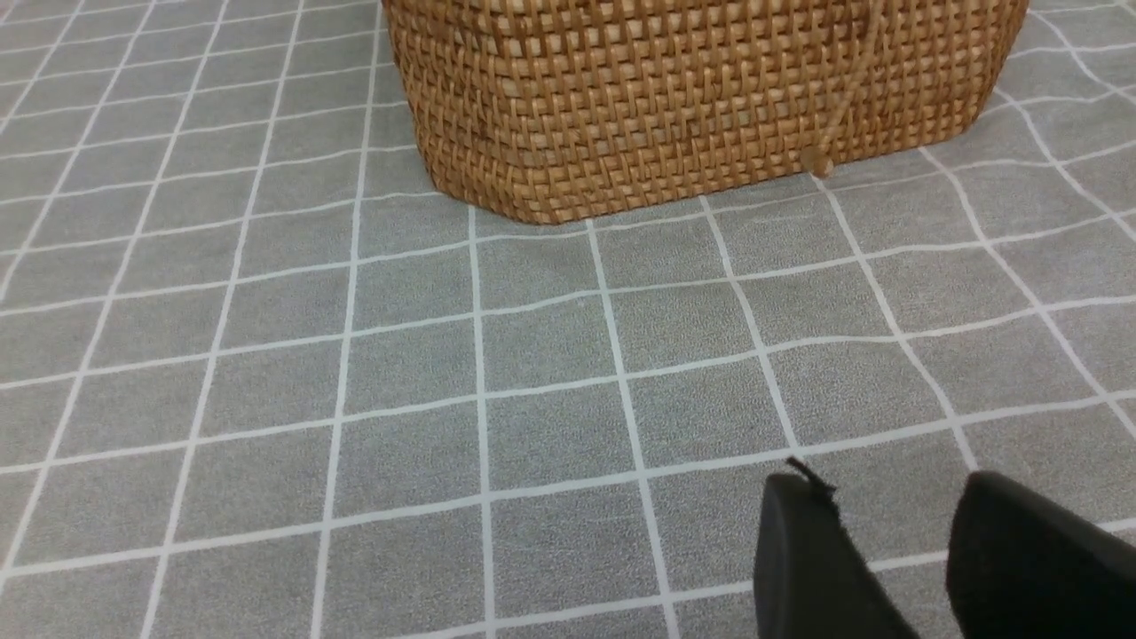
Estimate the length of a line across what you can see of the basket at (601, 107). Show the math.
True size ≈ 23.5 cm
Opposite edges: (412, 111), (979, 111)
Size in pixels = 979 − 412 = 567 px
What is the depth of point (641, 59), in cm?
28.4
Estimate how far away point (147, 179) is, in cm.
37.7
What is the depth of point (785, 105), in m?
0.310
